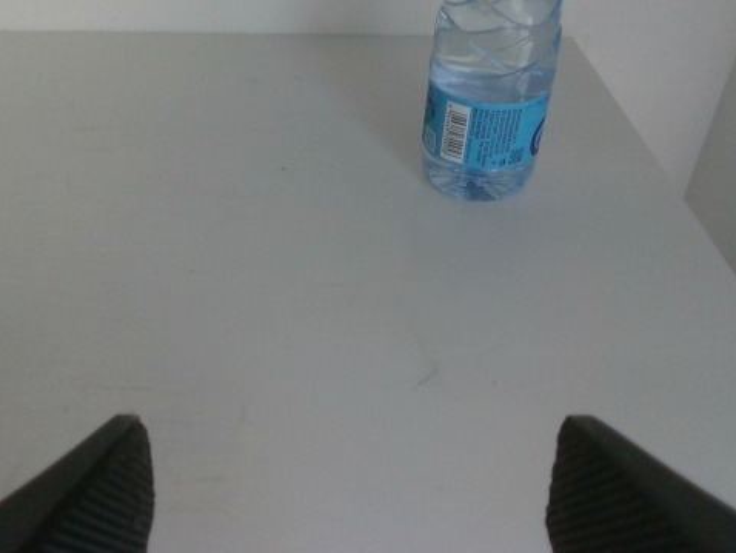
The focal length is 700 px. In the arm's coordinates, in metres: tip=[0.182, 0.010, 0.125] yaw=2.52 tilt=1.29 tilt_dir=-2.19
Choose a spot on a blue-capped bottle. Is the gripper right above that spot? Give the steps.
Blue-capped bottle: at (498, 34)
Where the gripper would land: below the picture
Gap right in the picture ≈ 0.078 m
Gap up in the picture ≈ 0.265 m
Picture right, in the arm's axes = (cos(yaw), sin(yaw)) = (cos(2.52), sin(2.52)) = (-0.813, 0.582)
Picture up, in the arm's axes = (-sin(yaw), cos(yaw)) = (-0.582, -0.813)
Move = gap right · picture right + gap up · picture up = 0.078 · (-0.813, 0.582) + 0.265 · (-0.582, -0.813) = (-0.218, -0.170) m
New position = tip + move = (0.182, 0.010) + (-0.218, -0.170) = (-0.036, -0.160) m
Length of the move = √((-0.218)² + (-0.170)²) = 0.276 m
Lined up (within 0.02 m)? 0.276 ≥ 0.02, so no
